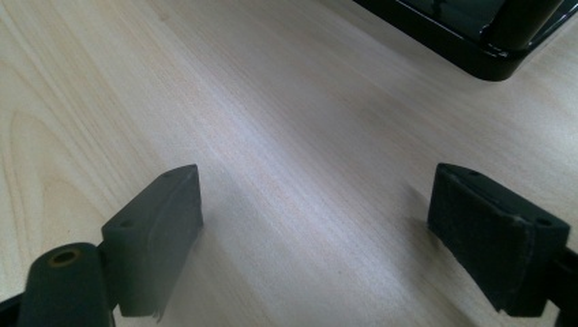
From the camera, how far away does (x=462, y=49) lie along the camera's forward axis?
13.1 centimetres

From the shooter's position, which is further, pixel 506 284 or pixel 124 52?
pixel 124 52

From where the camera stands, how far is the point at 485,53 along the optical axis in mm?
125

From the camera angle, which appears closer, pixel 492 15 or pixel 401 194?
pixel 401 194

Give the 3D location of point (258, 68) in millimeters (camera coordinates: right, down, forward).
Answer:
(-14, -44, 139)

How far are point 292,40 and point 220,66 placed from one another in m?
0.038

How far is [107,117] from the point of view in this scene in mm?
126

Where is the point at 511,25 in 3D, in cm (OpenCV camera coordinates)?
(8.8, -5.4, 11.6)

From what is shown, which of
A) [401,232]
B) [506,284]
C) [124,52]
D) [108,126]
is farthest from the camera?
[124,52]

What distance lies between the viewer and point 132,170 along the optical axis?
0.114 meters

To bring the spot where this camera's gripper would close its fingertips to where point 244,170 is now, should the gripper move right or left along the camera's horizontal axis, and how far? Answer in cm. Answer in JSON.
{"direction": "left", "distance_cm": 2.5}

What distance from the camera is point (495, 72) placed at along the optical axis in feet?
0.421

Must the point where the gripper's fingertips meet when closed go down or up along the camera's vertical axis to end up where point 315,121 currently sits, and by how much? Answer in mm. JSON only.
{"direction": "up", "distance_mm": 24}

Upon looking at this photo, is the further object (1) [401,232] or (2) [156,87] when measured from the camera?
(2) [156,87]

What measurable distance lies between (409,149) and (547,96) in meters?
0.070

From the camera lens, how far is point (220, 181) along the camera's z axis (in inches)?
4.35

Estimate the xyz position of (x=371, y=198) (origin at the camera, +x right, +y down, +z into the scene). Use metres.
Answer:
(0.030, 0.013, 0.106)

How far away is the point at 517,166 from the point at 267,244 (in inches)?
3.85

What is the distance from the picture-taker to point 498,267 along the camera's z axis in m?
0.064

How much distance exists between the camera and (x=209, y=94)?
5.18 inches

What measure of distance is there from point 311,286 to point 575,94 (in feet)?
0.459

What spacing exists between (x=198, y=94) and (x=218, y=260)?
0.242 ft

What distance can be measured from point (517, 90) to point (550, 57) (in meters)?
0.030

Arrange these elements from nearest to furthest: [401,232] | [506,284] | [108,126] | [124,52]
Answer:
[506,284]
[401,232]
[108,126]
[124,52]

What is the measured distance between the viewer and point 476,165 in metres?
0.112

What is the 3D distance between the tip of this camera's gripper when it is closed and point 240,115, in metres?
0.042

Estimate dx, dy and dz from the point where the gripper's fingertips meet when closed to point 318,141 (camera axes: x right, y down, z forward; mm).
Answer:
(3, -15, 6)
